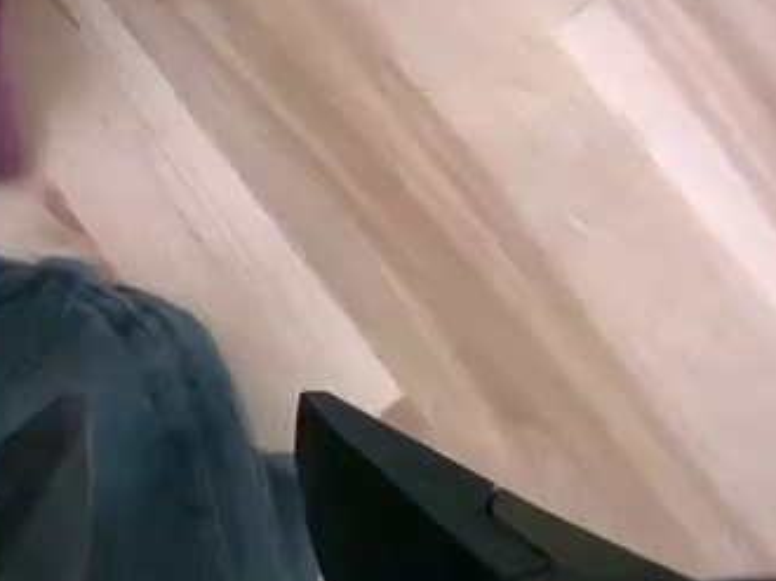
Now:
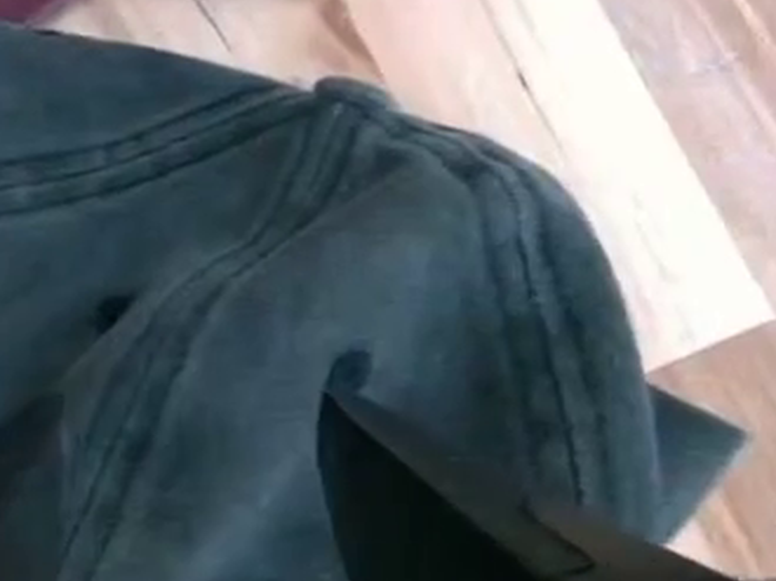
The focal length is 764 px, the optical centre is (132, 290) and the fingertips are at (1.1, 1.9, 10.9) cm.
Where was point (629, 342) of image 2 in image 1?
[244, 437]
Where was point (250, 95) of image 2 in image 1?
out of view
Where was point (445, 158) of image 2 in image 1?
[111, 317]
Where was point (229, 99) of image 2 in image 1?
out of view
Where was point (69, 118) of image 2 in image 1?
out of view
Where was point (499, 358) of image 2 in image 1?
[164, 463]
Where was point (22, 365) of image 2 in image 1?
out of view
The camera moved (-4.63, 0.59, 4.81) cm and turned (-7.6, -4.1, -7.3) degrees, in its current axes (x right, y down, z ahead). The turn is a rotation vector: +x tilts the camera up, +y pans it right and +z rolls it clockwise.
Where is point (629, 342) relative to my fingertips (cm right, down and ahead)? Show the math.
Same point in image 1: (244, 437)
Lens distortion: small
With the camera's turn undone = (244, 437) rotated by (7.6, 4.1, 7.3) degrees = (285, 352)
Parallax in x = 285 − 629 = -344 px
Pixels from centre = 285 − 132 = 153 px
Depth = (focal length × move right − pixels from centre × move ahead) ÷ parallax = (764 × (-4.63) − 153 × 4.81) ÷ (-344) = (-3537.32 − 735.93) ÷ (-344) = -4273.25 ÷ (-344) = 12.4 cm
Right of the camera = (x − centre x) × depth ÷ focal length = (629 − 132) × 12.4 ÷ 764 = 8.1 cm
Down from the camera = (y − centre y) × depth ÷ focal length = (342 − 290) × 12.4 ÷ 764 = 0.8 cm
From the fingertips = (right, down, depth) − fingertips = (8.1, 0.8, 12.4) − (1.1, 1.9, 10.9) = (7.0, -1.1, 1.5) cm
Would the fingertips close on that exact spot? no
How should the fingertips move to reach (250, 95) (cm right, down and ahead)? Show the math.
Same point in image 1: out of view, so can't triangulate
Depth ≈ 16.0 cm
Right of the camera = (x − centre x) × depth ÷ focal length = (250 − 132) × 16.0 ÷ 764 = 2.5 cm
Down from the camera = (y − centre y) × depth ÷ focal length = (95 − 290) × 16.0 ÷ 764 = -4.1 cm
From the fingertips = (right, down, depth) − fingertips = (2.5, -4.1, 16.0) − (1.1, 1.9, 10.9) = (1.4, -6.0, 5.1) cm
Would the fingertips close on that exact spot? no
